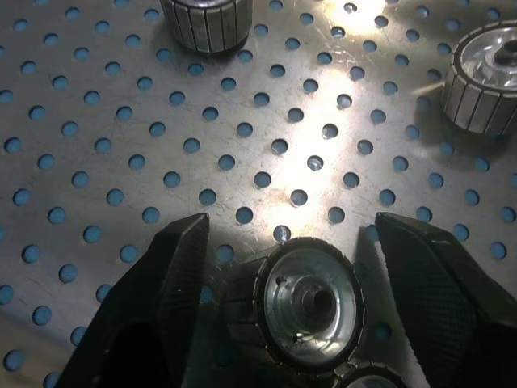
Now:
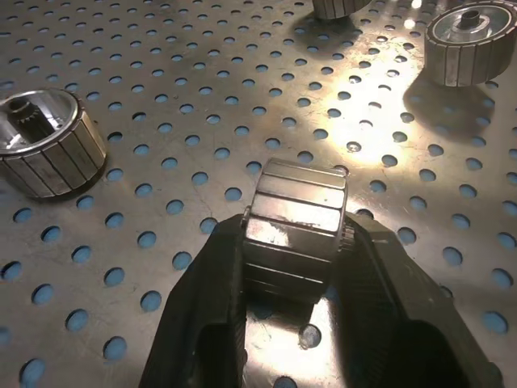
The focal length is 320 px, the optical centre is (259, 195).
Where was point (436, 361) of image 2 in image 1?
on the gripper
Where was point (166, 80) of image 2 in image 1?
out of view
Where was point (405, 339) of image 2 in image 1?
on the gripper
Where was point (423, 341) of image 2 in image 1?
on the gripper
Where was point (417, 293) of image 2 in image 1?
on the gripper
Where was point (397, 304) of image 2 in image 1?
on the gripper
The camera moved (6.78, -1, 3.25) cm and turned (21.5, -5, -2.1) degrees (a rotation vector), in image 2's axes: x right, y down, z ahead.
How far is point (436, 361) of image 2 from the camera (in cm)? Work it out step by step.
Match in image 1: it moves with the camera, so can't triangulate
Depth ≈ 5.8 cm
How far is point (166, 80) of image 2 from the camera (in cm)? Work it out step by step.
Match in image 1: out of view, so can't triangulate
Depth ≈ 17.7 cm
